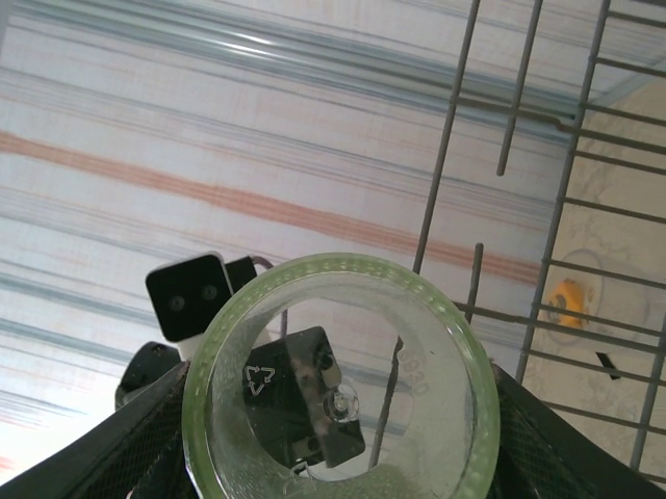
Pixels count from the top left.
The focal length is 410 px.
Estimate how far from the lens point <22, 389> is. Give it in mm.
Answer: It's roughly 675 millimeters from the lens.
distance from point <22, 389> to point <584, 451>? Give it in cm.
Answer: About 84.9 centimeters apart.
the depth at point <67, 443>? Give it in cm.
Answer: 67.6 centimeters from the camera.
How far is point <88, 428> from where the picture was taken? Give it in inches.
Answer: Its depth is about 26.7 inches.
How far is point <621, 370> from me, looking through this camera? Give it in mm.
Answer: The camera is 386 millimeters from point <621, 370>.
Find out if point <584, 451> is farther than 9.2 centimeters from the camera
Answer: nope
